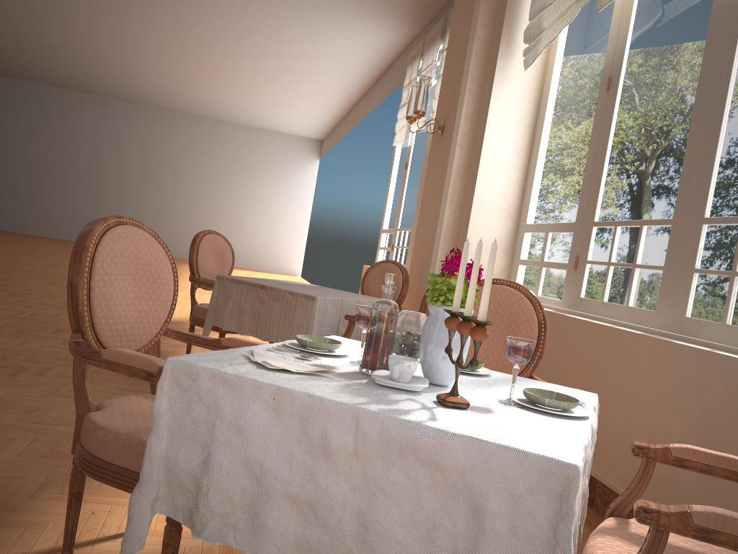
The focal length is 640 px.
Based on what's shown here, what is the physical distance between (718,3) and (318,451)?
272 cm

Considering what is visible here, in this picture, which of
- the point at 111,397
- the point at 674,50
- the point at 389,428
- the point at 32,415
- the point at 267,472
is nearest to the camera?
the point at 389,428

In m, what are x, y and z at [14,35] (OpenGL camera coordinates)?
(-6.84, 4.81, -12.34)

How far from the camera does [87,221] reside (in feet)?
57.2

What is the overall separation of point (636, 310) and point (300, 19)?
24.0 feet

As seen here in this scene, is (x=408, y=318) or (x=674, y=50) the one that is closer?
(x=408, y=318)

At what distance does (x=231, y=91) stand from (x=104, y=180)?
18.4 feet

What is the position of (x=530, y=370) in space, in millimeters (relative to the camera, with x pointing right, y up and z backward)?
(558, -296, -2213)

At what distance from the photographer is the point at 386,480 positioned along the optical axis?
3.47ft

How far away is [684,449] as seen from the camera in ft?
4.78

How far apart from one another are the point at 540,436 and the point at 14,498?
173cm

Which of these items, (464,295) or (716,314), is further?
(716,314)

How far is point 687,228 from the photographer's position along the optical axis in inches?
107

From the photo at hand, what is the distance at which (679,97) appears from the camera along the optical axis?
2911 mm

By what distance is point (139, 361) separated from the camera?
1.45 metres

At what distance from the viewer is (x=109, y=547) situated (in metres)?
1.81

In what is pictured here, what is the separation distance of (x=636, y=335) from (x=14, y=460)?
247cm

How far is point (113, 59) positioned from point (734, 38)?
12.8 m

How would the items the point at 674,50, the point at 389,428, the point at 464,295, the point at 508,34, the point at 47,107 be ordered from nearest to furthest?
1. the point at 389,428
2. the point at 464,295
3. the point at 674,50
4. the point at 508,34
5. the point at 47,107

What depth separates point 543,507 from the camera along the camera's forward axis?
97 centimetres

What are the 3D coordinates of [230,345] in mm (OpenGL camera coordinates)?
(-418, -184, -1924)

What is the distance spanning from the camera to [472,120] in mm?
4440

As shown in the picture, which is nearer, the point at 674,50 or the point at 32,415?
the point at 32,415
